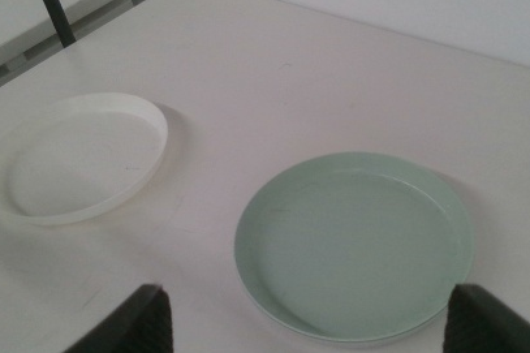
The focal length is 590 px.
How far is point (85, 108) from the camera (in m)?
0.661
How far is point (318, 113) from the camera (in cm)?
60.1
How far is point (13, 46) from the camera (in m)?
0.809
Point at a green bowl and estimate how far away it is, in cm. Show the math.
Pixel: (354, 245)
Edges: (235, 247), (472, 247)
Span in the image = 472 − 235 = 237 px
Real span ≈ 18.4 cm
Distance from the camera = focal length × real span / span in the image = 590 × 18.4 / 237 = 45.8 cm
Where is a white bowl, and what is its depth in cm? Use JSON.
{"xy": [77, 156], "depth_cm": 61.4}
